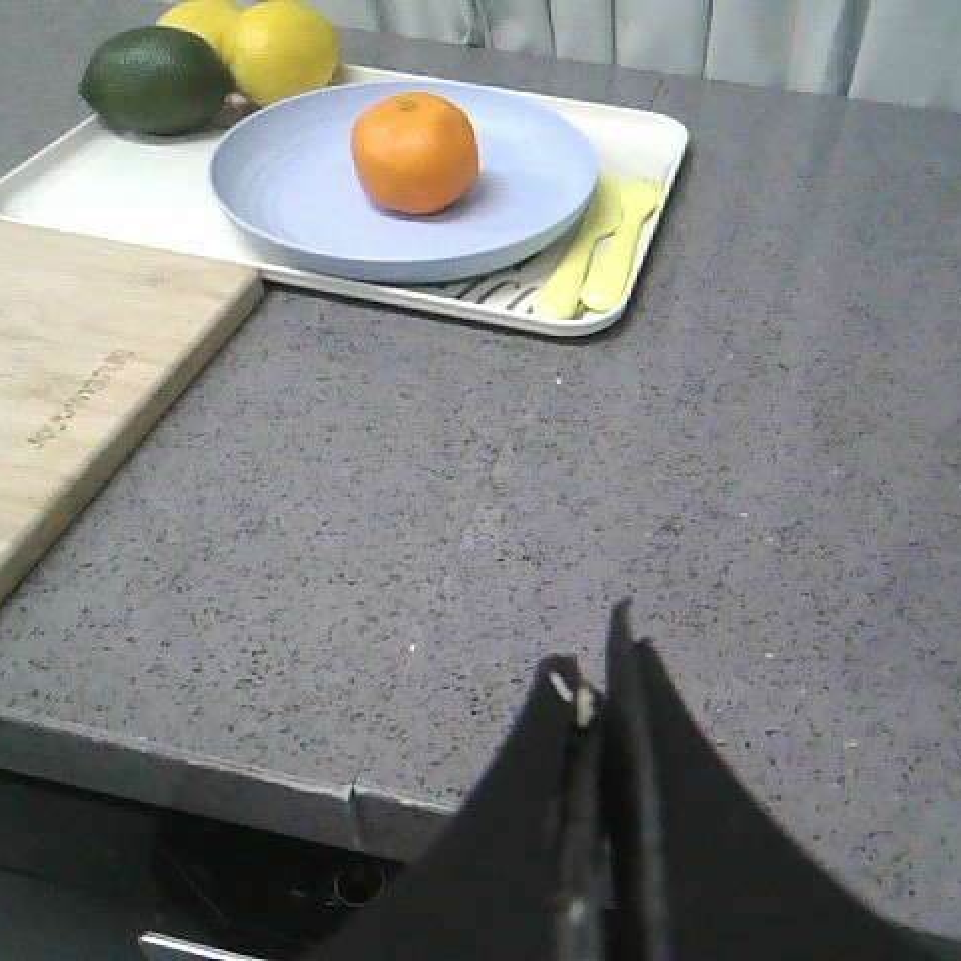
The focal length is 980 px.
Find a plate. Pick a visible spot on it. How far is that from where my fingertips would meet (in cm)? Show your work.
Where the fingertips would meet: pixel (607, 727), depth ≈ 11.7 cm
Plate: pixel (283, 179), depth ≈ 61.0 cm
Forward = object depth - fingertip depth = 61.0 - 11.7 = 49.3 cm
Right of the fingertips ≈ -18.7 cm
Down from the fingertips ≈ -20.3 cm
Total distance = sqrt(forward^2 + right^2 + down^2) = sqrt(49.3^2 + (-18.7)^2 + (-20.3)^2) = 56.5 cm
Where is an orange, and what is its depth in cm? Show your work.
Pixel: (417, 161)
Edge pixels: (401, 95), (431, 214)
Span in the image = sqrt((431 - 401)^2 + (214 - 95)^2) = 123 px
Physical span ≈ 6.8 cm
Distance from the camera = focal length * physical span / span in the image = 980 * 6.8 / 123 = 54.2 cm
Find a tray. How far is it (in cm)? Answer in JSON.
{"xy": [105, 185], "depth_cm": 60.3}
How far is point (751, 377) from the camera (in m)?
0.500
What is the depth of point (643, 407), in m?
0.478
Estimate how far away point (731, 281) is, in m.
0.565
